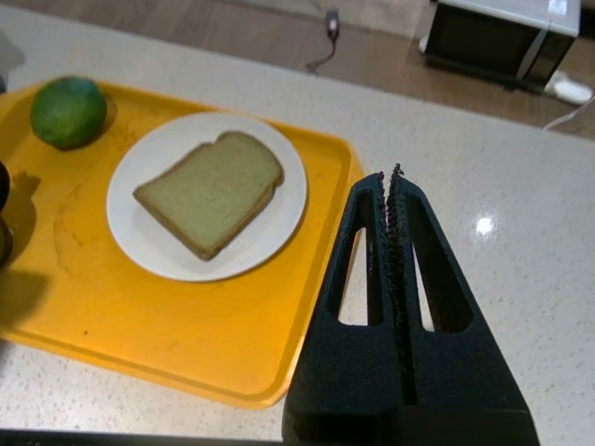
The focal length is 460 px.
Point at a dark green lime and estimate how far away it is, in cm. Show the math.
Position in the image: (67, 111)
Endpoints: (39, 139), (99, 87)
Apparent size = sqrt((99 - 39)^2 + (139 - 87)^2) = 79 px
Real size: about 8.1 cm
Distance = focal length * real size / apparent size = 460 * 8.1 / 79 = 47.2 cm
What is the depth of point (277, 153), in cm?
50.1
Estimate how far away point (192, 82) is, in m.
0.571
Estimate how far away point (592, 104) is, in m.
1.793
